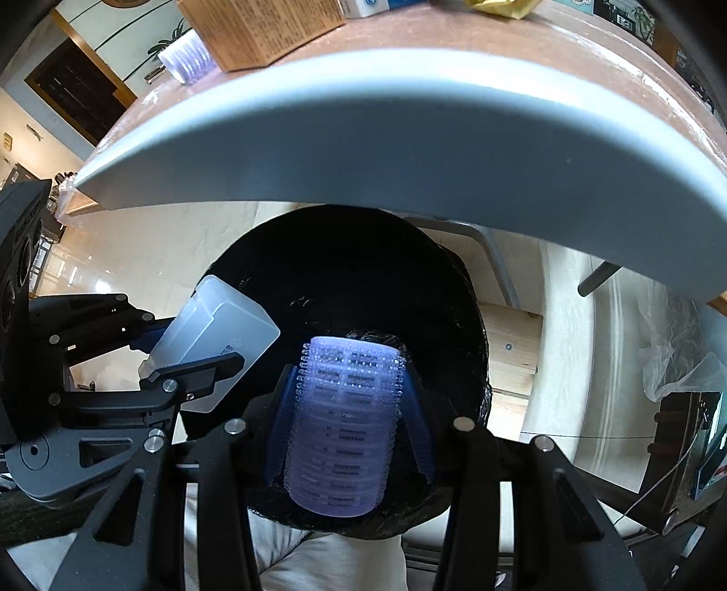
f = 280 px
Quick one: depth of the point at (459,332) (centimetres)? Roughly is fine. Around 15 cm.
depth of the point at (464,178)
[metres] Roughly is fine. The camera is 0.04 m from the point at (464,178).
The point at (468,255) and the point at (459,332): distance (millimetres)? Estimated: 740 mm.
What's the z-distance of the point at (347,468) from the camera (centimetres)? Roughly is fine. Depth: 9 cm.
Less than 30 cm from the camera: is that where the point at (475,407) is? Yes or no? Yes.
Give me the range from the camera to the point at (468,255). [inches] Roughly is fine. Estimated at 32 in.
